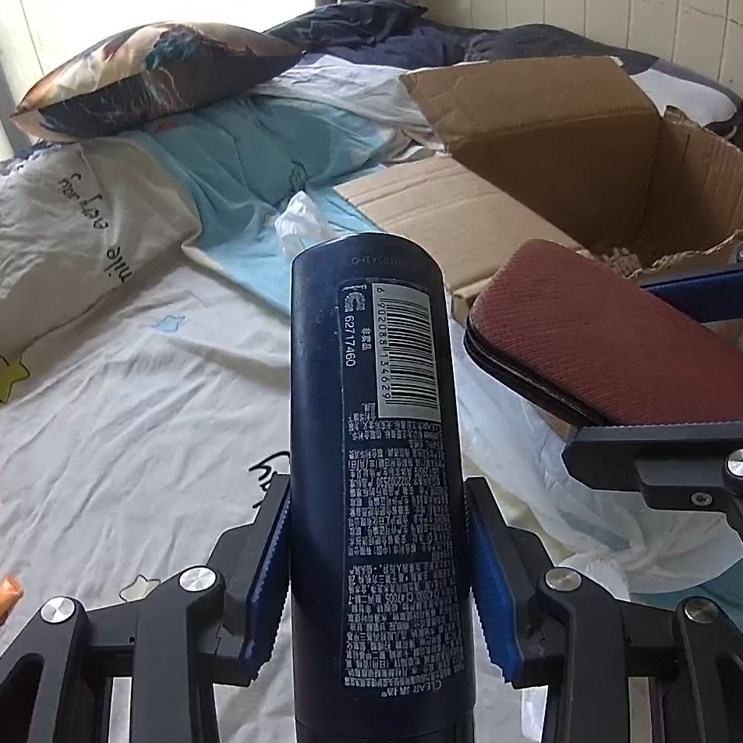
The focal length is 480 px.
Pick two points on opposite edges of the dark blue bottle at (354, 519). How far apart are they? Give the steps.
True size ~ 3.7 cm
Edges: (290, 522), (464, 515)
Size in pixels = sqrt((464 - 290)**2 + (522 - 515)**2) = 174 px
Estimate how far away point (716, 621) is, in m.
0.058
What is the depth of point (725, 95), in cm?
67.1
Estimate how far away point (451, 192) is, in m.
0.245
